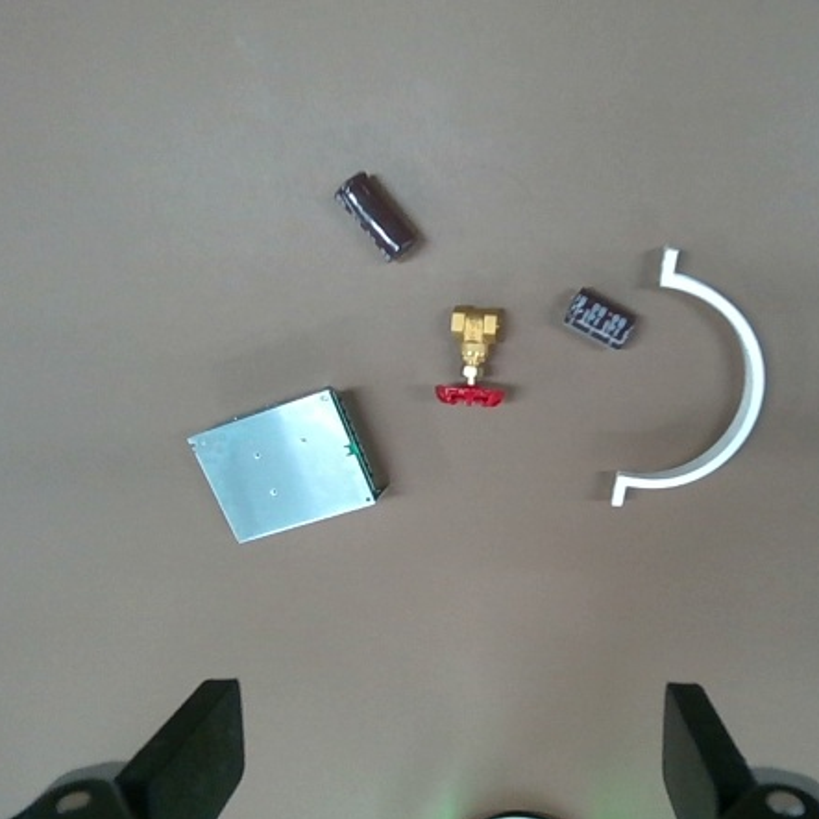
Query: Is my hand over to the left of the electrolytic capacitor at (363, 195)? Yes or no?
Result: No
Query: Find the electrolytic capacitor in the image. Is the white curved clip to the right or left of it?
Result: Right
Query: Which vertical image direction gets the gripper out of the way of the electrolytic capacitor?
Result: Down
